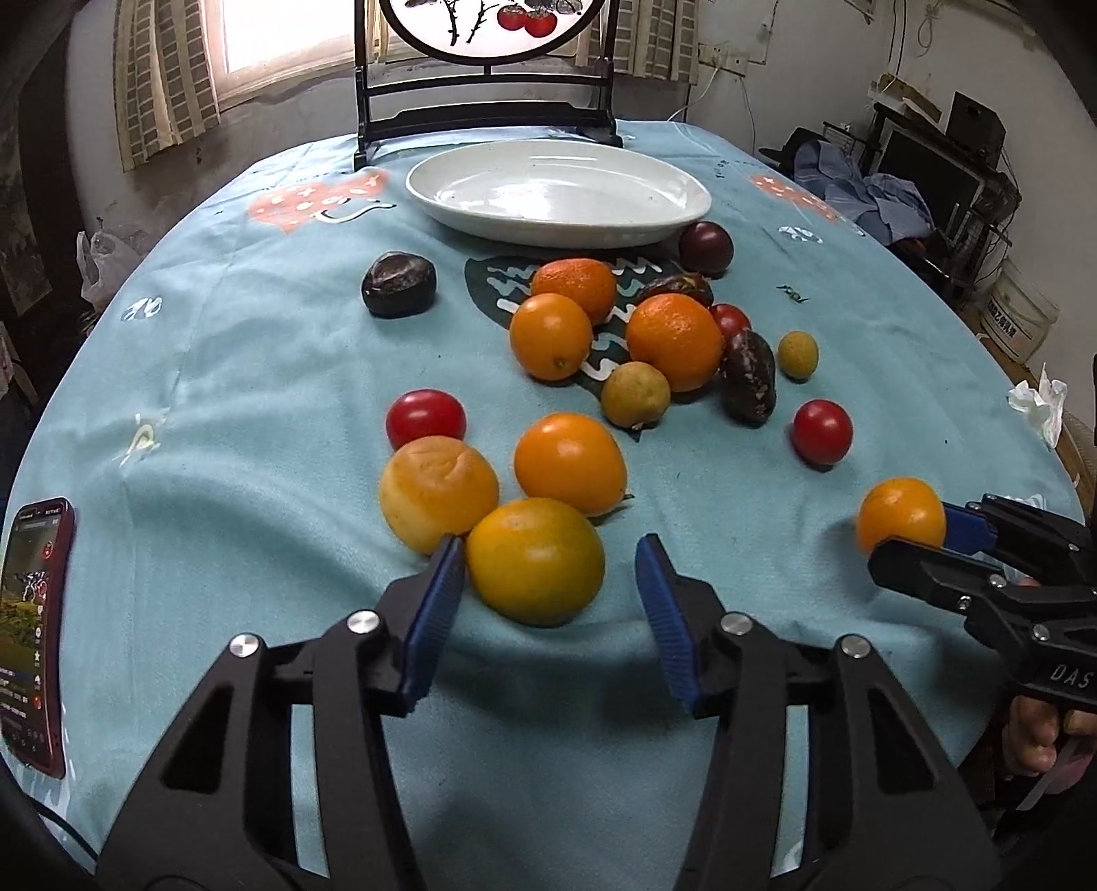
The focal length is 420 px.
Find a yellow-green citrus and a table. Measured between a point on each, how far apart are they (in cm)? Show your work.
Yellow-green citrus: at (535, 563), depth ~ 10.6 cm
Table: at (240, 384), depth ~ 18.2 cm
Gap in the image plane ~ 17.3 cm
Depth gap = 18.2 - 10.6 = 7.6 cm
Straight-line distance = sqrt(gap in the image plane**2 + depth gap**2) = sqrt(17.3**2 + 7.6**2) = 18.9 cm
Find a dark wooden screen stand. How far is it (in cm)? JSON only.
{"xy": [484, 118], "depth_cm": 46.5}
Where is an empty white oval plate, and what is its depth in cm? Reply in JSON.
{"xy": [559, 192], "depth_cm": 33.9}
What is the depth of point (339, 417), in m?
0.172
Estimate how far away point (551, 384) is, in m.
0.191
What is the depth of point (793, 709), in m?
0.103
